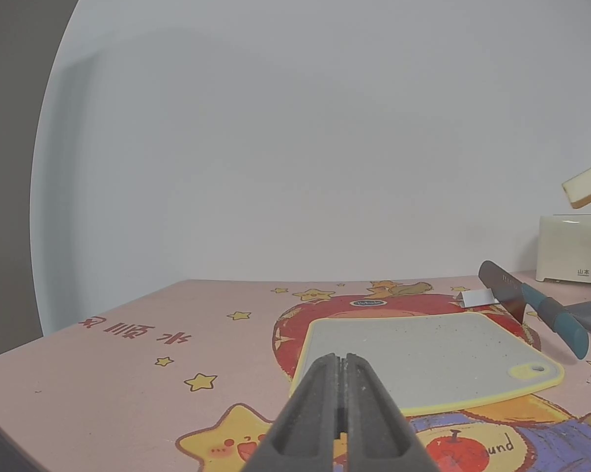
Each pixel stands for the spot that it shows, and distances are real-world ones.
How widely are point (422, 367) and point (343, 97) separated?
0.617 m

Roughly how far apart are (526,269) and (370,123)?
1.973 ft

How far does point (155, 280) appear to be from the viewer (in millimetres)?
680

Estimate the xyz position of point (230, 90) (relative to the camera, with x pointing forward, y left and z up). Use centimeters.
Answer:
(63.3, 18.6, 39.1)

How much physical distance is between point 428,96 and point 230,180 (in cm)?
56.4

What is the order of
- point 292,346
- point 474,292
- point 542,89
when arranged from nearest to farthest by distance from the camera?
point 292,346 < point 474,292 < point 542,89

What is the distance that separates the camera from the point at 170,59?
0.657 m

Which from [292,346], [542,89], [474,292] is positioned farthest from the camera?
[542,89]

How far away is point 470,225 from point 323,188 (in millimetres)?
394

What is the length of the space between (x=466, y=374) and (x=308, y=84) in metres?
0.683

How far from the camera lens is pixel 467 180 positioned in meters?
0.558

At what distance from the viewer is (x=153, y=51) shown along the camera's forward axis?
665 millimetres

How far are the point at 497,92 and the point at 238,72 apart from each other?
0.745 meters

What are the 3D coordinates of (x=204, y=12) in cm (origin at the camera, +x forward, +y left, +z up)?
(63.8, 31.7, 70.9)

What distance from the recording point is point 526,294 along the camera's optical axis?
9.27 inches

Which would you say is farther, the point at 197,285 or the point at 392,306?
the point at 197,285

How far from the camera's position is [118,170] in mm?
688

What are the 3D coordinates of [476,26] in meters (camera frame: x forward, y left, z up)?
(0.519, -0.537, 0.657)

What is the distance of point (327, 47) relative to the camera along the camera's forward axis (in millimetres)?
592

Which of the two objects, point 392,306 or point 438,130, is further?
point 438,130

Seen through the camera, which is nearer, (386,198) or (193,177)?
(386,198)

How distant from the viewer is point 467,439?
0.117 metres

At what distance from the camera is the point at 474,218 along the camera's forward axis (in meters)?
0.560
